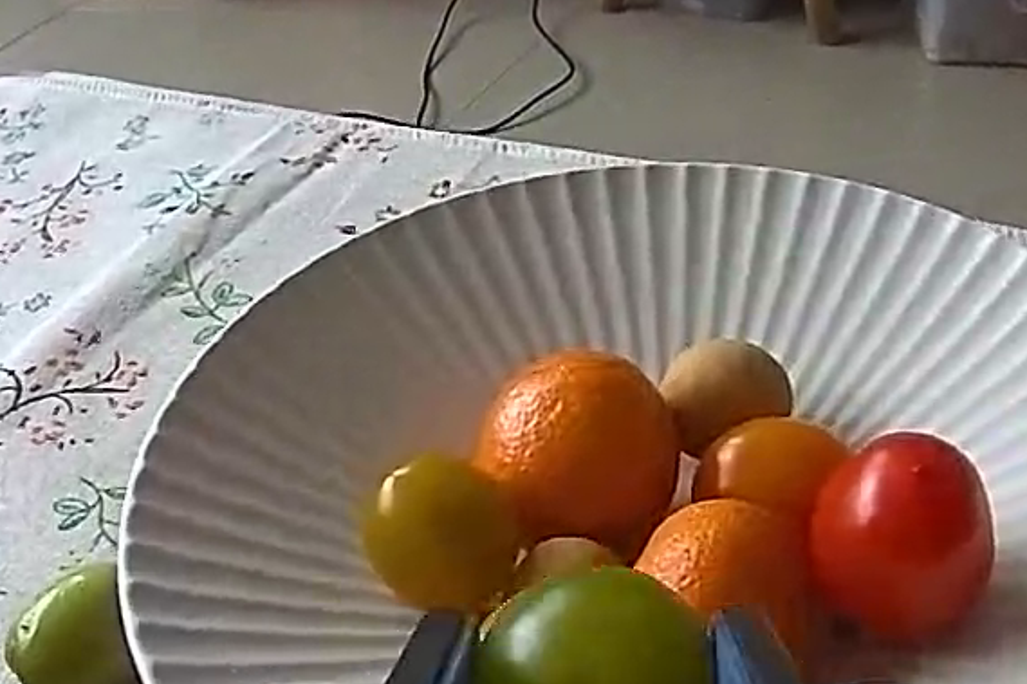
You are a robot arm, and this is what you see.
1. Not the length, the width: how wide is the red tomato at x=906, y=515?
(A) 2 cm (B) 3 cm (C) 5 cm (D) 9 cm
B
2. Which of these two is further from the camera: the green fruit at x=596, y=668, the green tomato at x=435, y=522?
(A) the green fruit (B) the green tomato
B
3. Which of the red tomato at x=906, y=515 and the tan fruit at x=726, y=383 is the camera farther from?
(A) the tan fruit (B) the red tomato
A
4. what's the real distance the green fruit at x=596, y=668 to the tan fruit at x=726, y=383
(A) 59 cm (B) 15 cm (C) 30 cm
B
